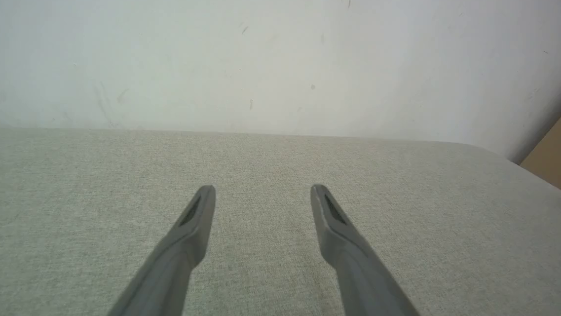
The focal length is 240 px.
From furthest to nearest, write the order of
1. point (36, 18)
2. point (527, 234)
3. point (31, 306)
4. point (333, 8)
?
point (333, 8), point (36, 18), point (527, 234), point (31, 306)

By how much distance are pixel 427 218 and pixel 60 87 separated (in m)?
0.519

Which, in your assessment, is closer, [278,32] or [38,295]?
[38,295]

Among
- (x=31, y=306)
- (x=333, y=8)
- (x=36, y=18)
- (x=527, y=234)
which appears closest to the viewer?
(x=31, y=306)

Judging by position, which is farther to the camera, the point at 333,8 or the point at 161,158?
the point at 333,8

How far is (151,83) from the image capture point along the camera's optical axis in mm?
390

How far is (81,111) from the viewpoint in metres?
0.377

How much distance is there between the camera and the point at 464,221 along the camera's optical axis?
0.776 feet

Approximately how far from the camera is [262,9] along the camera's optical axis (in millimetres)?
385

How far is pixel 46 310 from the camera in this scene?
0.391ft

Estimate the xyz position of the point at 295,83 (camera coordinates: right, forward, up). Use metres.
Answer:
(0.029, 0.479, 0.147)

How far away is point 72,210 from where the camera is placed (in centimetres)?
17.6

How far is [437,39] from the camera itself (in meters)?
0.536

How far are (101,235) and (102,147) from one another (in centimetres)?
12.7

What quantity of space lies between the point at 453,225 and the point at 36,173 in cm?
38.8

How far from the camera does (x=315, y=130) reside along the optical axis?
56.0 cm

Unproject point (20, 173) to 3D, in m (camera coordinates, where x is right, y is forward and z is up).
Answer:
(-0.236, 0.201, -0.014)

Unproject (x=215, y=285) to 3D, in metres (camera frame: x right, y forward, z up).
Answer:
(-0.041, 0.149, -0.080)

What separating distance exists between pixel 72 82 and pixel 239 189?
0.339m

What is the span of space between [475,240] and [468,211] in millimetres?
43

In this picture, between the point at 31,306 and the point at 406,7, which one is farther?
the point at 406,7

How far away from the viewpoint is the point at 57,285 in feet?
0.428

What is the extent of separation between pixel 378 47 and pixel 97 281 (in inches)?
22.08
